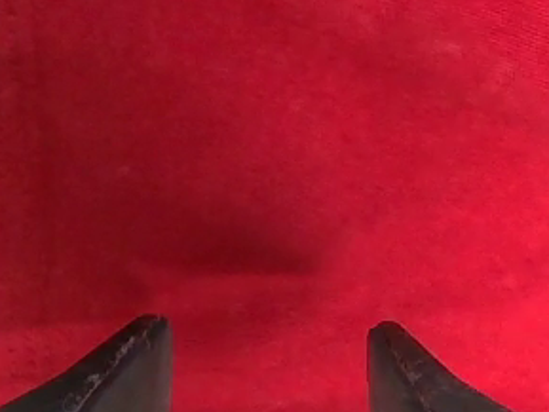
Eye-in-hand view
Is the camera more than 8.2 cm away from the shirt @ 352,65? (Y/N)
=> Y
Is the camera more than 8.1 cm away from the surface at 511,118? (Y/N)
=> Y
Is the camera more than 30 cm away from the surface at 109,194? (Y/N)
=> N
Is the camera more than 7 cm away from the surface at 183,78? (Y/N)
=> Y
